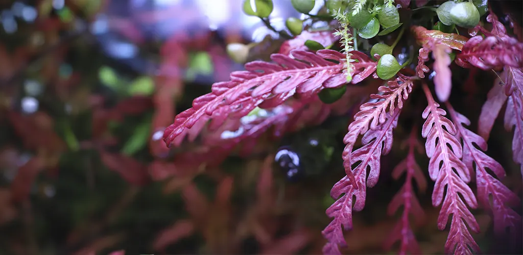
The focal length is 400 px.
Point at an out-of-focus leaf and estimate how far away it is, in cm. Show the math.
Position in the image: (125, 167)
Endpoints: (100, 153), (147, 179)
Apparent size = √((147 - 100)² + (179 - 153)²) = 54 px
Real size ≈ 2.1 cm
Distance from the camera = focal length × real size / apparent size = 400 × 2.1 / 54 = 15.6 cm
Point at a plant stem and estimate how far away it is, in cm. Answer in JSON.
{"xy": [275, 29], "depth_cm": 10.6}
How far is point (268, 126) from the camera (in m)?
0.115
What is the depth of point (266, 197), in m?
0.146
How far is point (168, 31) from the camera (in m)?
0.174
